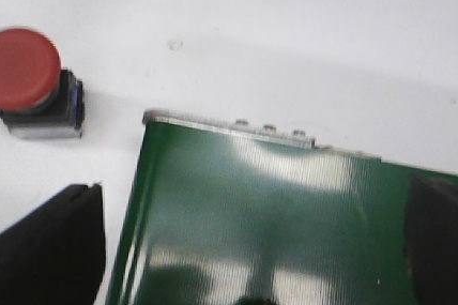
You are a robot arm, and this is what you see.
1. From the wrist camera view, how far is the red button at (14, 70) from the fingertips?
16.4 cm.
